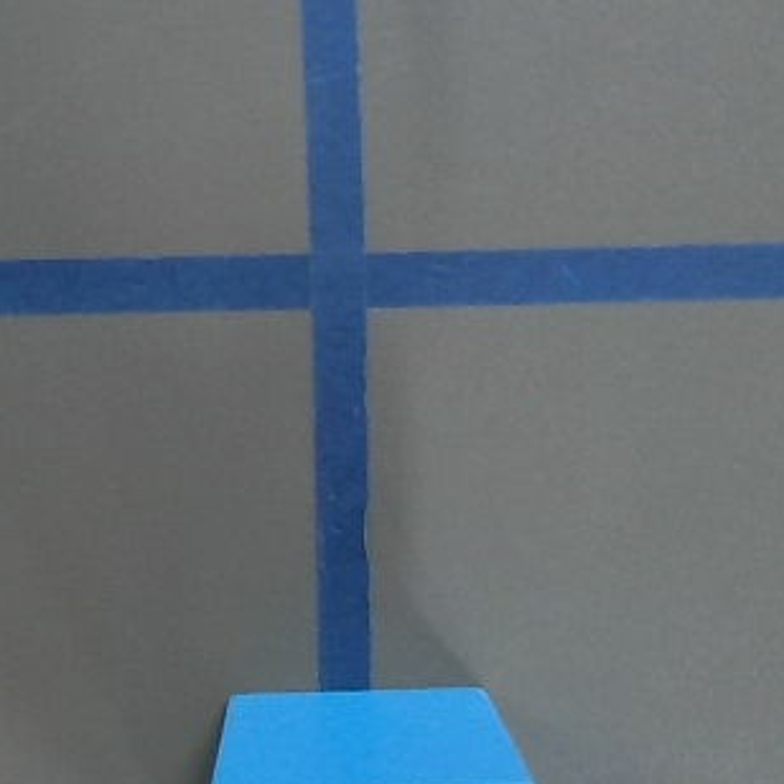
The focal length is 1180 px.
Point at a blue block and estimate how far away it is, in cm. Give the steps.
Position in the image: (370, 764)
Edge pixels: (221, 755), (516, 747)
Apparent span = √((516 - 221)² + (755 - 747)²) = 295 px
True span ≈ 4.8 cm
Distance = focal length × true span / apparent span = 1180 × 4.8 / 295 = 19.2 cm
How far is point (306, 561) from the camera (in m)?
0.223
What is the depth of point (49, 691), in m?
0.225
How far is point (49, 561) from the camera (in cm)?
22.3
